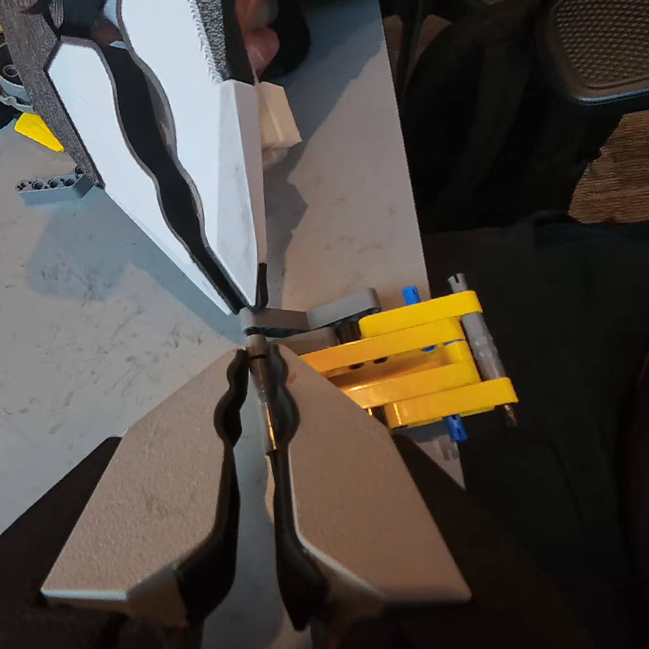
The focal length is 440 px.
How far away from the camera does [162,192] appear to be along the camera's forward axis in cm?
14.7

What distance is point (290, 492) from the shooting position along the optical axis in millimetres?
77

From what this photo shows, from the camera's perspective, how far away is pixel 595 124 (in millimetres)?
710

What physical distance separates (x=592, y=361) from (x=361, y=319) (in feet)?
0.555

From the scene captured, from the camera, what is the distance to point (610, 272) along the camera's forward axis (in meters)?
0.285

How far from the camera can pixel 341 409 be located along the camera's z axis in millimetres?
103

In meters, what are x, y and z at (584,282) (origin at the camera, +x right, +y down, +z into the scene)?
(0.143, -0.019, 0.282)

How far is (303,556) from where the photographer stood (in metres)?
0.065

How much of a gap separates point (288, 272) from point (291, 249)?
11mm

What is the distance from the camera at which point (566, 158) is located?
2.430 ft

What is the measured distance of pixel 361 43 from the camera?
0.246 m

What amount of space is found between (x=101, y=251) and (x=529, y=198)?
2.451ft

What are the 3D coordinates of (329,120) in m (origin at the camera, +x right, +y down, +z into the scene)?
(-0.001, -0.092, 0.223)

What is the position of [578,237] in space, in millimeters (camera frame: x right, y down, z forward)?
(146, -47, 300)

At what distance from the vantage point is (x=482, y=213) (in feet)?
2.635

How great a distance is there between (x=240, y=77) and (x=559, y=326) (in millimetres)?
219

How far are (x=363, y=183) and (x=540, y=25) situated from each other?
13.2 cm

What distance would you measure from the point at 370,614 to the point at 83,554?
4.5 cm
